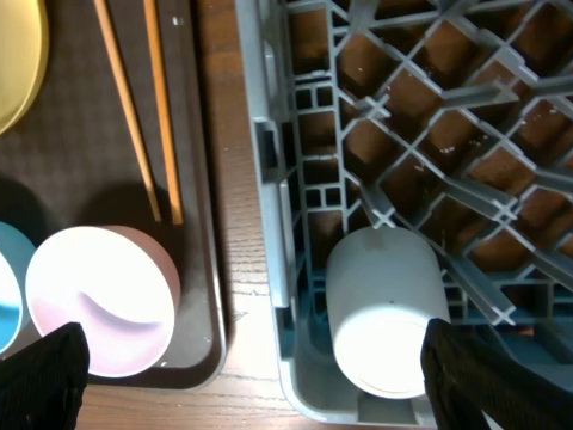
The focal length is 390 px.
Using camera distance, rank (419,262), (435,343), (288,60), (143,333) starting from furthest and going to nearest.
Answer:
1. (143,333)
2. (288,60)
3. (419,262)
4. (435,343)

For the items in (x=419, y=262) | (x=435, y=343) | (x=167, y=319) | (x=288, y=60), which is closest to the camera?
(x=435, y=343)

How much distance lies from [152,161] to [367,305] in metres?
0.19

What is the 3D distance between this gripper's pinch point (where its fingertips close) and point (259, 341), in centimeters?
23.6

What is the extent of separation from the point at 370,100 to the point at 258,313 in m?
0.18

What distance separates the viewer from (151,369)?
336 mm

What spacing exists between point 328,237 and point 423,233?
66 mm

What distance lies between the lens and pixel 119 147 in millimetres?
290

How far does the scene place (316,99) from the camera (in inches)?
10.15

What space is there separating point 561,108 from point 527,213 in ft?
0.23

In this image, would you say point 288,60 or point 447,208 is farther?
point 447,208

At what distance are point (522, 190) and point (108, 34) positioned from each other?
0.30 m

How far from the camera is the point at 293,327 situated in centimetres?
22.7

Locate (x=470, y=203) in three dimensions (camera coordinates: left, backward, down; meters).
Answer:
(-0.098, -0.218, -0.006)

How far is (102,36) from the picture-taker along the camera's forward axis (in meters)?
0.27

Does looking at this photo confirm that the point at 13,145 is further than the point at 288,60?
Yes

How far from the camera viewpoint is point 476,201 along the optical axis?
214mm

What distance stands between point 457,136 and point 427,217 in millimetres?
57

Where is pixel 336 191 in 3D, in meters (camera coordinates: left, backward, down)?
(-0.034, -0.273, -0.016)

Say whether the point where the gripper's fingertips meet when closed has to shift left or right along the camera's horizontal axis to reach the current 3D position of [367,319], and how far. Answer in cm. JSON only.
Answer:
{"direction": "right", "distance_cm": 4.9}

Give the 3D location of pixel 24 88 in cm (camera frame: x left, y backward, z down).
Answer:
(20.6, -28.4, -10.0)

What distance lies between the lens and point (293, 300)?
22.4cm

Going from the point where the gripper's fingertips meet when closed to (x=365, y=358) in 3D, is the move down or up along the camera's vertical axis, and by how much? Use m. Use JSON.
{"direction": "down", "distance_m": 0.039}

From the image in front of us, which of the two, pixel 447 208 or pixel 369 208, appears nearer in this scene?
pixel 369 208

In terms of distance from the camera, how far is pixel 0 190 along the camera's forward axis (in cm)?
30.9

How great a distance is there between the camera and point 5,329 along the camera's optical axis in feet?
1.06

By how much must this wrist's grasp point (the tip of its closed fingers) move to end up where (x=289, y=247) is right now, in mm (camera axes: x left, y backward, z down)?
(-11, -110, -17)
